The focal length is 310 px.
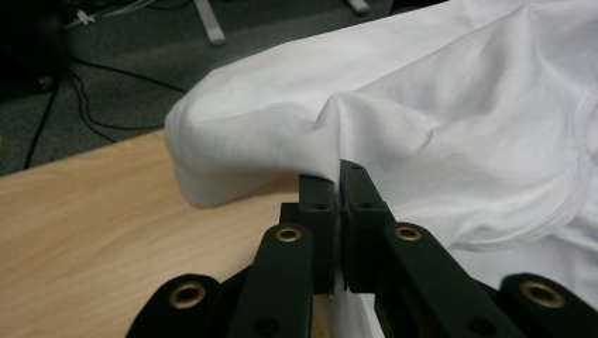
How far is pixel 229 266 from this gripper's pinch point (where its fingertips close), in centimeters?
19.0

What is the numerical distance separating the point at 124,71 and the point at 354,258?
148.5 cm

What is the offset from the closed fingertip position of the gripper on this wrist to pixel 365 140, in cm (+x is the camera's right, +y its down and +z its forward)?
(1.7, -1.9, 0.7)

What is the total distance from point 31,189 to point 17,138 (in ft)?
3.528

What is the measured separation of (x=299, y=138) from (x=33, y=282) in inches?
11.75

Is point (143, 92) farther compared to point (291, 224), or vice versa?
point (143, 92)

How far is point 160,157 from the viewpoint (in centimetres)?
32.9

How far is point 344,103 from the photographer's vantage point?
0.409 ft

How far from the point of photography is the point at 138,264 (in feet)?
0.886

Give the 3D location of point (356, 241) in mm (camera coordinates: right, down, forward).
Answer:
(15, 18, 78)

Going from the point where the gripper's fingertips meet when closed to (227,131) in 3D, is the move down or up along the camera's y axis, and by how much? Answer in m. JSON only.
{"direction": "up", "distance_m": 0.020}

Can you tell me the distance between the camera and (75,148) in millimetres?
1068

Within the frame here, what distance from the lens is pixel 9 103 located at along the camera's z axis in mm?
1164

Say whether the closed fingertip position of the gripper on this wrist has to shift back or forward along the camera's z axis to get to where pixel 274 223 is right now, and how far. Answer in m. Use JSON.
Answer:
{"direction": "forward", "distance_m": 0.180}

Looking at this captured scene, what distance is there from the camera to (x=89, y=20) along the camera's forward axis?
1.444 m

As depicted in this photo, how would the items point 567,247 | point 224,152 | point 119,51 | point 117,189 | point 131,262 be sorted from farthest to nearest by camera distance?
point 119,51 > point 117,189 > point 131,262 > point 567,247 > point 224,152

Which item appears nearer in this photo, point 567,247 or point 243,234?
point 567,247

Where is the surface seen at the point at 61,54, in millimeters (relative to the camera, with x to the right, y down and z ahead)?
(-919, -446, 1173)

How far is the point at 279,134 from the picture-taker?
9.9 centimetres

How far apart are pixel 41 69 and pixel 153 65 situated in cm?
37.8

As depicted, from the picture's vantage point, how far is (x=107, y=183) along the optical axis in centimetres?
31.0

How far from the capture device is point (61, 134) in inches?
43.29

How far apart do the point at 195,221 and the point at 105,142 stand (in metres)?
1.004

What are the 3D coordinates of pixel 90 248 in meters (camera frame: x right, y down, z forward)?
(-0.189, 0.072, 0.275)

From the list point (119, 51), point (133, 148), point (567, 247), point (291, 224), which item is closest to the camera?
point (291, 224)

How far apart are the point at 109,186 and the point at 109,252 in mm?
71
